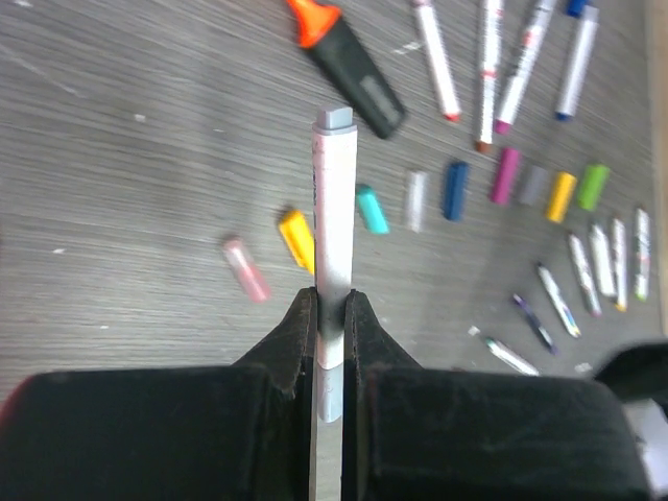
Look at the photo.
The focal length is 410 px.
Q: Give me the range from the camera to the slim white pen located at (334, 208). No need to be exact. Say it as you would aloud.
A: twelve centimetres
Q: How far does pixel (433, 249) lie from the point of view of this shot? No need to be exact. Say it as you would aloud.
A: thirty-one centimetres
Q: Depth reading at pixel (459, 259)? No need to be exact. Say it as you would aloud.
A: thirty-three centimetres
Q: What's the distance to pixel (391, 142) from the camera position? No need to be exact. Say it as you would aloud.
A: twenty-six centimetres
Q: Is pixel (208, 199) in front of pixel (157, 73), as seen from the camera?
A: no
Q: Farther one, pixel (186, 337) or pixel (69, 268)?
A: pixel (186, 337)
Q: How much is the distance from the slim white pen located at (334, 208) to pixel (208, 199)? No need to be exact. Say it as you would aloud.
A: twelve centimetres
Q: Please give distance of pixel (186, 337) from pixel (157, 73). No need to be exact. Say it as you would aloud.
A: fourteen centimetres
